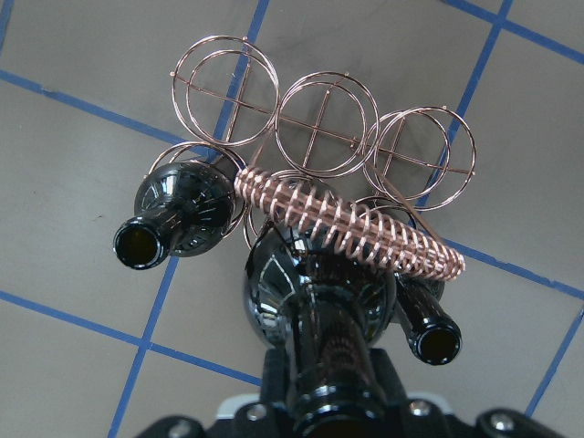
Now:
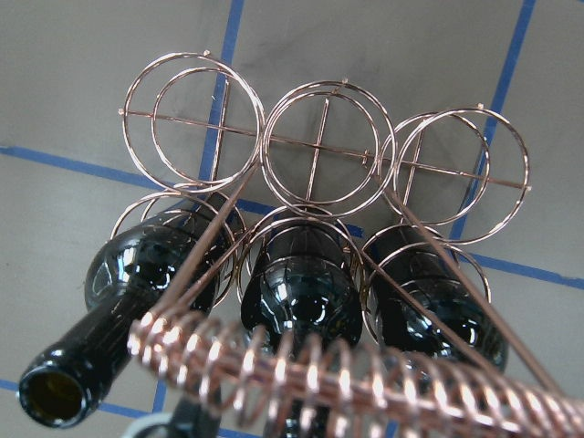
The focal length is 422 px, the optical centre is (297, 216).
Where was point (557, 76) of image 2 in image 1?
[509, 97]
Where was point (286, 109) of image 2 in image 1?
[297, 91]
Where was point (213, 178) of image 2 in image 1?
[228, 141]
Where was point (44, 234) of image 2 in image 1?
[71, 171]
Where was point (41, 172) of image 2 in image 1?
[77, 116]
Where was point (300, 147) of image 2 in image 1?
[301, 127]
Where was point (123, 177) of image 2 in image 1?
[148, 130]
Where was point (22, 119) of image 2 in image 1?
[68, 69]
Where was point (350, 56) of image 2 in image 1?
[350, 57]
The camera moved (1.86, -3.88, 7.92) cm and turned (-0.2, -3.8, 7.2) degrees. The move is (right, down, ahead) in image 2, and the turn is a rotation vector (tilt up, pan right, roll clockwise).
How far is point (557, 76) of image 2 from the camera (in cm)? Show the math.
Same point in image 1: (509, 97)
Lens distortion: small
Without the rotation = (509, 97) rotated by (0.2, 3.8, -7.2) degrees = (528, 63)
Parallax in x = 528 - 557 = -29 px
Pixels from centre = 528 - 297 = 231 px
Depth = (focal length * move right - pixels from centre * move ahead) / parallax = (422 * 1.86 - 231 * 7.92) / (-29) = (784.92 - 1829.52) / (-29) = -1044.6 / (-29) = 36.0 cm
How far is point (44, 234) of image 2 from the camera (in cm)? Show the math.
Same point in image 1: (71, 171)
Lens distortion: small
Without the rotation = (71, 171) rotated by (0.2, 3.8, -7.2) degrees = (102, 197)
Parallax in x = 102 - 44 = 58 px
Pixels from centre = 102 - 297 = -195 px
Depth = (focal length * move right - pixels from centre * move ahead) / parallax = (422 * 1.86 - (-195) * 7.92) / 58 = (784.92 - (-1544.4)) / 58 = 2329.32 / 58 = 40.2 cm
